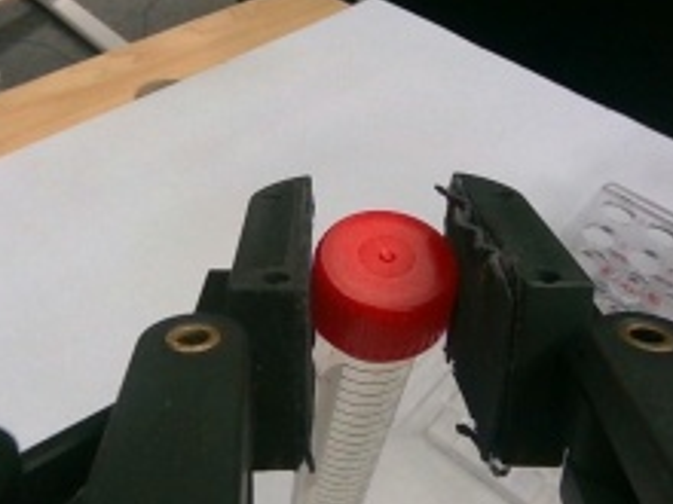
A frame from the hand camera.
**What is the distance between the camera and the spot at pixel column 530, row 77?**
about 22.6 inches

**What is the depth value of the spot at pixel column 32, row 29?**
about 65.4 inches

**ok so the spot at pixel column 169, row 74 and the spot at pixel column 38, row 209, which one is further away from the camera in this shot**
the spot at pixel column 169, row 74

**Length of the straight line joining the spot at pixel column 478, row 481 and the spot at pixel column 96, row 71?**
about 17.0 inches

